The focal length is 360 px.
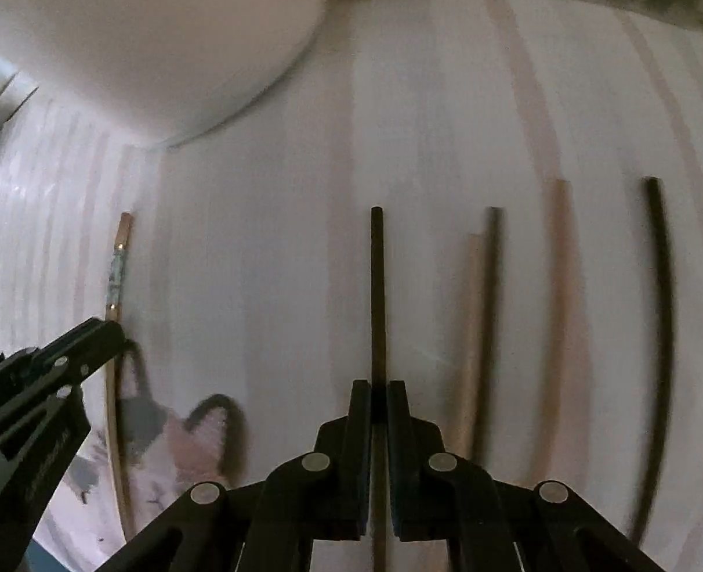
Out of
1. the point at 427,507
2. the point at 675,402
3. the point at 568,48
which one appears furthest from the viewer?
the point at 568,48

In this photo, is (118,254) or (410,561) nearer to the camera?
(410,561)

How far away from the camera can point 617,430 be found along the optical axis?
105mm

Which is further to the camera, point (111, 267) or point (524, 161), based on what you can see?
point (111, 267)

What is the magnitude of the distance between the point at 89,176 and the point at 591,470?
319mm

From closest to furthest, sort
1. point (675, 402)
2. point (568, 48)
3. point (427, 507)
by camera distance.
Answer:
point (427, 507), point (675, 402), point (568, 48)

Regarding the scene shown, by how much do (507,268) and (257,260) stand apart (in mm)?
101

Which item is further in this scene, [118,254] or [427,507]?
[118,254]

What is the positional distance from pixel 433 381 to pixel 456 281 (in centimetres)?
3.9

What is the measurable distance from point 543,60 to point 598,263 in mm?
105

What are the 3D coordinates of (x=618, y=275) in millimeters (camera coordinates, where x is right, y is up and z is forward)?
(107, 5, 114)

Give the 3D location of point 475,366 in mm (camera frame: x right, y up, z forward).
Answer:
(46, -30, 125)

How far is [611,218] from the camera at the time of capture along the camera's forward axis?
118 mm

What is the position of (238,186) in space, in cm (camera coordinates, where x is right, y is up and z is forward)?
(-5.3, 4.6, 15.5)

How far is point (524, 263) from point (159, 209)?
173mm

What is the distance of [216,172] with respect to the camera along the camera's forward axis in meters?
0.158

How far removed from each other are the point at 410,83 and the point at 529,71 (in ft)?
0.194

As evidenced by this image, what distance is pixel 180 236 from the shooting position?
0.517ft

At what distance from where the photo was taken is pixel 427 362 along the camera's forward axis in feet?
0.422

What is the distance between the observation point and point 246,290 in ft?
0.481

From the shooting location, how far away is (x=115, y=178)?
0.568ft

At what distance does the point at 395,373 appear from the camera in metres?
0.131

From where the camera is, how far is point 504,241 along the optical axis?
0.128m
